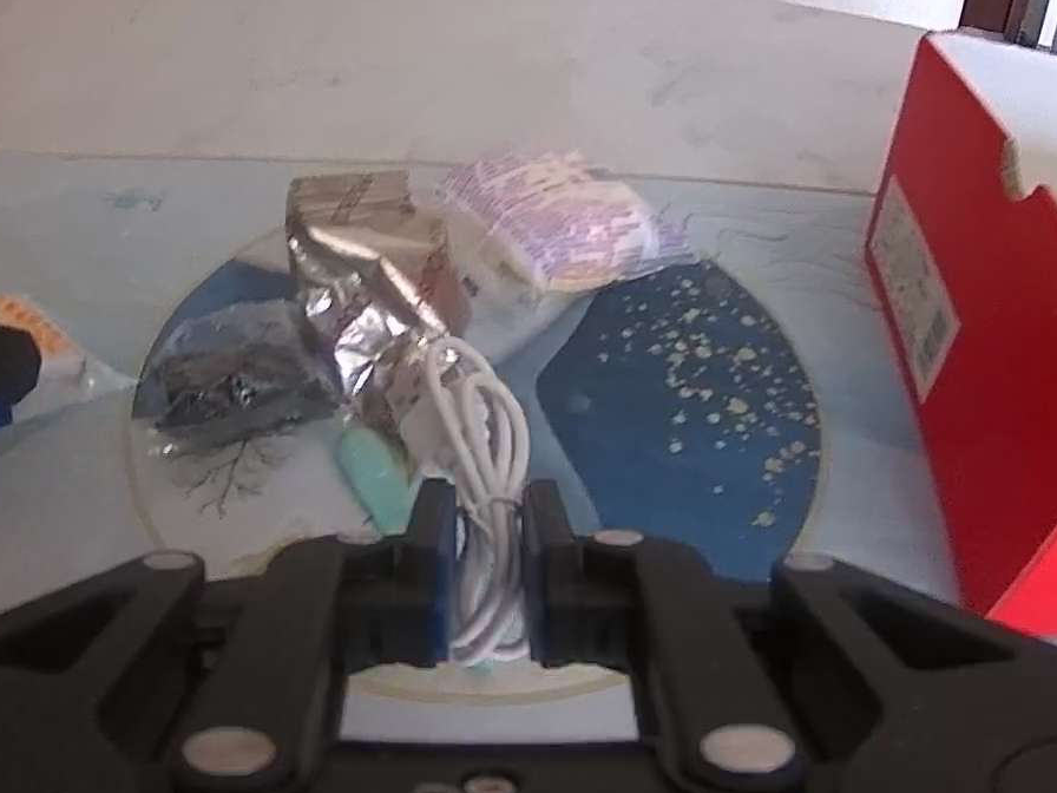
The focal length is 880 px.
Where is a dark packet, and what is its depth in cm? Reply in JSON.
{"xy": [230, 385], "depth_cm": 27.7}
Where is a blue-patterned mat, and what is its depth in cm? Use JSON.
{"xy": [690, 385], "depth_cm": 31.0}
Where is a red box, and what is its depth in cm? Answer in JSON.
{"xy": [1044, 385], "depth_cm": 20.7}
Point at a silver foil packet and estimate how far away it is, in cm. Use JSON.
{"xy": [372, 279], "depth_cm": 27.7}
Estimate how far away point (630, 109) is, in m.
0.478
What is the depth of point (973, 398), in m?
0.252
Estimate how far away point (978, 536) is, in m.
0.232
